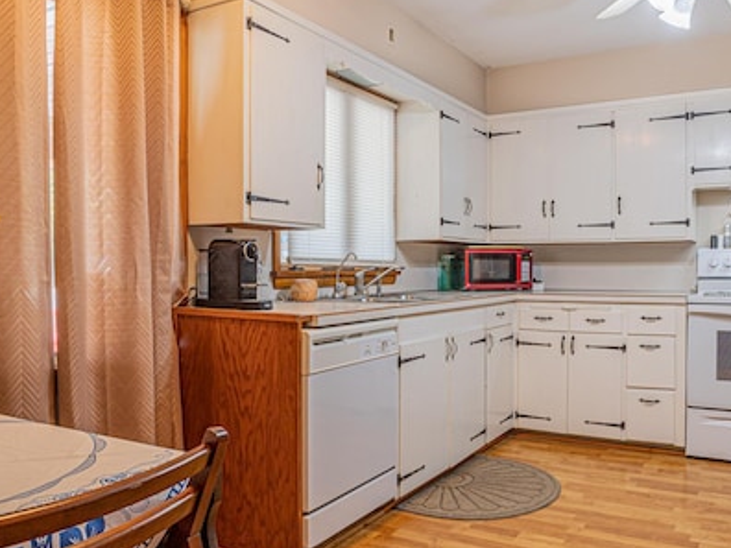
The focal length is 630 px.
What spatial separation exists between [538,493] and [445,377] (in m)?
0.71

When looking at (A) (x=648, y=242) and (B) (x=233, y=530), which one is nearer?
(B) (x=233, y=530)

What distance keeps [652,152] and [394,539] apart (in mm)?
2838

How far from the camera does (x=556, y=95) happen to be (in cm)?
431

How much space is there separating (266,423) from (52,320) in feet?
2.55

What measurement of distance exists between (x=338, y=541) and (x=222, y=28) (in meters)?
2.07

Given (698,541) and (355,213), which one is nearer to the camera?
(698,541)

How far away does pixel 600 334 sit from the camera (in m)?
3.65

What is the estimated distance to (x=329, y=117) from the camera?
135 inches

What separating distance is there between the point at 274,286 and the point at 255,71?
3.22ft

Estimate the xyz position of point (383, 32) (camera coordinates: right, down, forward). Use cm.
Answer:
(10, -132, 346)

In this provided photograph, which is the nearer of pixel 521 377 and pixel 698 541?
pixel 698 541

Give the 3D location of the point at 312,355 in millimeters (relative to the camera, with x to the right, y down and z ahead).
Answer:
(-179, 287, 2255)

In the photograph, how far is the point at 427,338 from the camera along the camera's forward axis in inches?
116

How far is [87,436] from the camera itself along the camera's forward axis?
1333 mm

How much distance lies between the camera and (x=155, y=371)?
240cm

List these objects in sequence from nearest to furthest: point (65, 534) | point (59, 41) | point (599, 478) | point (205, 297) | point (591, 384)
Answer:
point (65, 534) < point (59, 41) < point (205, 297) < point (599, 478) < point (591, 384)

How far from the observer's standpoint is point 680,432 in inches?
135

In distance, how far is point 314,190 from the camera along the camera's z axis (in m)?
2.88

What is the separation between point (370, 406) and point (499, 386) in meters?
1.40

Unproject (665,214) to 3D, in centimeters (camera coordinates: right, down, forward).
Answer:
(189, -37, 377)

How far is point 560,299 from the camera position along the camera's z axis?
12.3ft

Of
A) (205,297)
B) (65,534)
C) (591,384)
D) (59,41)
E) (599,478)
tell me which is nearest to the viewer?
(65,534)
